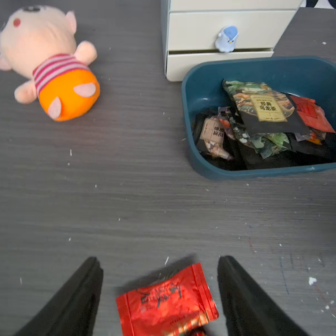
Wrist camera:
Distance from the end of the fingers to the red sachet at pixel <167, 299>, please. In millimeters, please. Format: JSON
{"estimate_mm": 150}
